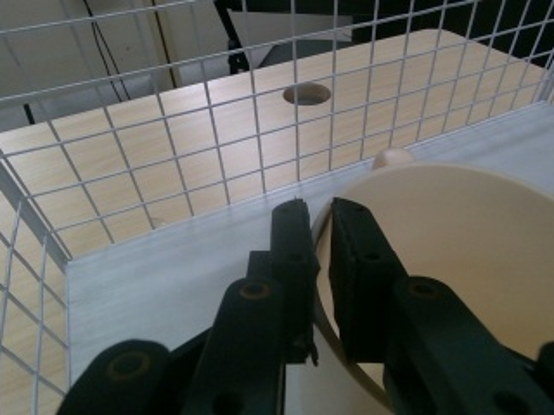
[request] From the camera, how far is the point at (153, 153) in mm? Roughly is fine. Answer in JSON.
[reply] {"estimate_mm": 320}
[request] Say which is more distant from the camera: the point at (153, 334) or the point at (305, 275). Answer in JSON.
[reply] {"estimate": "point at (153, 334)"}
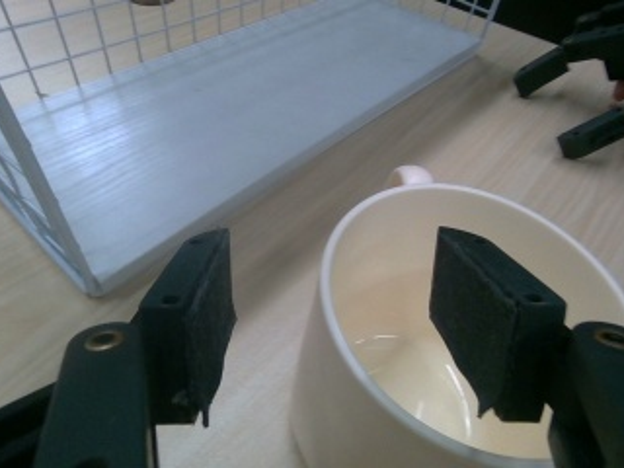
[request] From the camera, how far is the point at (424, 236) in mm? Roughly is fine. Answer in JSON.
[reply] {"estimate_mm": 146}
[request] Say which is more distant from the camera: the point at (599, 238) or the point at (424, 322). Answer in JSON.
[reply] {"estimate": "point at (599, 238)"}
